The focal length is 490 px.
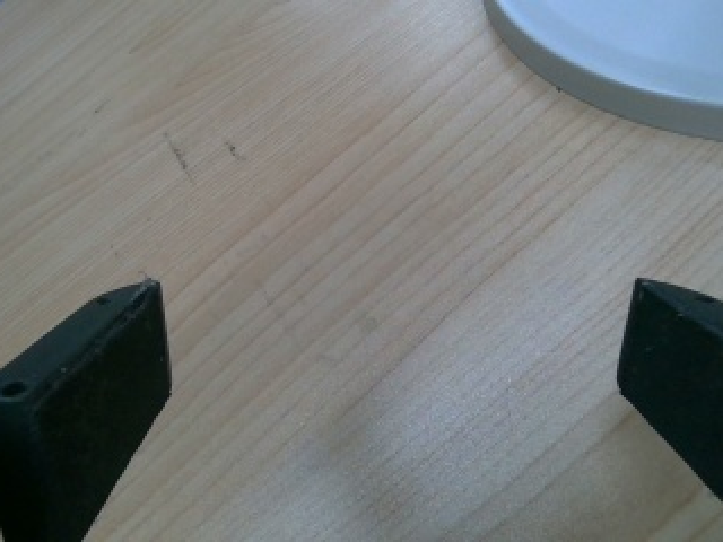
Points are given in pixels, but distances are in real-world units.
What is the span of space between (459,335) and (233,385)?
74 millimetres

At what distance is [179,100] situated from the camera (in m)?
0.23

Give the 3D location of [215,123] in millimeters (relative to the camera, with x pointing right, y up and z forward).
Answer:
(-65, 66, 216)

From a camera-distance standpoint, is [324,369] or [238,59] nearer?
[324,369]

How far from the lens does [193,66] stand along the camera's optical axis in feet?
0.79

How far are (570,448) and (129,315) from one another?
0.345 ft

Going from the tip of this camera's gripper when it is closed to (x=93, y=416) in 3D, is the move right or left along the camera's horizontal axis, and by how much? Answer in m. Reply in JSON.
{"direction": "left", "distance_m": 0.044}

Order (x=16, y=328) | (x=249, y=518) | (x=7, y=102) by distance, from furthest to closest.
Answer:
1. (x=7, y=102)
2. (x=16, y=328)
3. (x=249, y=518)

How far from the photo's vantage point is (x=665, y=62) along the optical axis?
14.7cm

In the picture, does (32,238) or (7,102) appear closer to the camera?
(32,238)

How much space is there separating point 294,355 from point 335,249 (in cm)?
3.8

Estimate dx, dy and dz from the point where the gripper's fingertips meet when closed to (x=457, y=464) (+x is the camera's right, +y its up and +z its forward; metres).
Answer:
(0.020, -0.043, 0.014)

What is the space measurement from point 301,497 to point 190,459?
0.04 meters

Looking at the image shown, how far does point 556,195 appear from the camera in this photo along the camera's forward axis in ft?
0.50

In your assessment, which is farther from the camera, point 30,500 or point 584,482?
point 584,482

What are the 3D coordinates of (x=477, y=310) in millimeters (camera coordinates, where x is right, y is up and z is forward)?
(33, -11, 144)

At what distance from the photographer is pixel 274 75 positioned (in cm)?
21.8

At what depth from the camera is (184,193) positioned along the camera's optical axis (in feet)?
0.67

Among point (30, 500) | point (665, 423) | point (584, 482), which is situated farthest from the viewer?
point (584, 482)

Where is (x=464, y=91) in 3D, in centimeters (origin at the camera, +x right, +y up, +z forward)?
(3.7, 6.5, 18.0)

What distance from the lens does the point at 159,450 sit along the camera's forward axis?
156mm

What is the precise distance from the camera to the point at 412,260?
15.7 centimetres

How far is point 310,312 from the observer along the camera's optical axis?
161mm

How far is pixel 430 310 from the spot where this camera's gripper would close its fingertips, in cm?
3.8

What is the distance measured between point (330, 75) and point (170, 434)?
0.15 metres

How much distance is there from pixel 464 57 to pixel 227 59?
4.57 inches

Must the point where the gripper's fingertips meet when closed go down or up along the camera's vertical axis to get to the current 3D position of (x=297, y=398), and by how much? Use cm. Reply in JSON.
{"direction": "down", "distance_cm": 3.1}
